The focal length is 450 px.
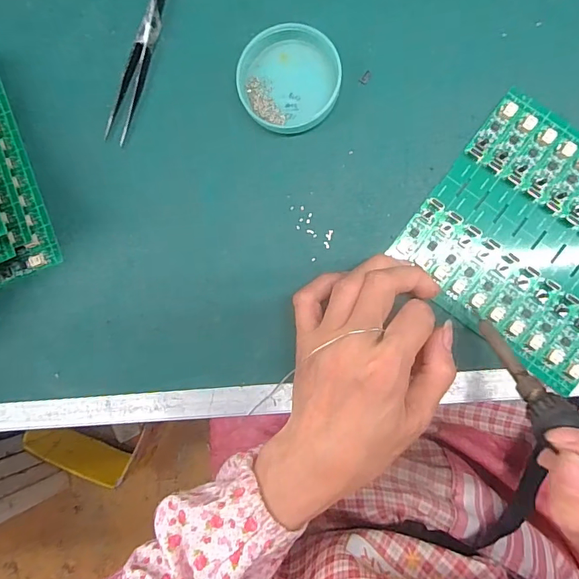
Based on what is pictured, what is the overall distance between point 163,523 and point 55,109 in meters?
0.291

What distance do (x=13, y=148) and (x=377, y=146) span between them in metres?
0.251

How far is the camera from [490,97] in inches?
11.02

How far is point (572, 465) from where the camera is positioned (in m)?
0.187

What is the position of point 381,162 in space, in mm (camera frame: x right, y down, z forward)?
(59, -82, 287)

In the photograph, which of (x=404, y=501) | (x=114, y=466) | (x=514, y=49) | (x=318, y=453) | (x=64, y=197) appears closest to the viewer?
(x=318, y=453)

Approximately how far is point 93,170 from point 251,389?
0.186m

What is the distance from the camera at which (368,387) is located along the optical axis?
0.759ft

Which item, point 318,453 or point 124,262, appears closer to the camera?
point 318,453

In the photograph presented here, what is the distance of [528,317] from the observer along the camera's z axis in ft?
0.904

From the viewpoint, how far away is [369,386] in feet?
0.758

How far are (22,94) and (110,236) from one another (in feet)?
0.395

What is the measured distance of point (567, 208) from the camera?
10.77 inches

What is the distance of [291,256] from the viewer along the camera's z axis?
29.3cm

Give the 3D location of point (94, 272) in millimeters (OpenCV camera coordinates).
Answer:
(-135, -12, 307)

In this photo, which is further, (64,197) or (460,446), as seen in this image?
(460,446)

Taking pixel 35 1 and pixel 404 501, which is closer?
pixel 35 1

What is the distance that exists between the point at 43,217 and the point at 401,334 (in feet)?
0.832

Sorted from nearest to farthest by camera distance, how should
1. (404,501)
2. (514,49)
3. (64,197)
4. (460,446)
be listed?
1. (514,49)
2. (64,197)
3. (404,501)
4. (460,446)

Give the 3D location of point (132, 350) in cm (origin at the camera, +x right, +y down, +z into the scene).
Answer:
(-10.9, 4.2, 31.0)

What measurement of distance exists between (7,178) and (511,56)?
0.340 m

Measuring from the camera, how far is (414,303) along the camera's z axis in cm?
24.7

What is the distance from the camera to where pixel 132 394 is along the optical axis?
1.004ft
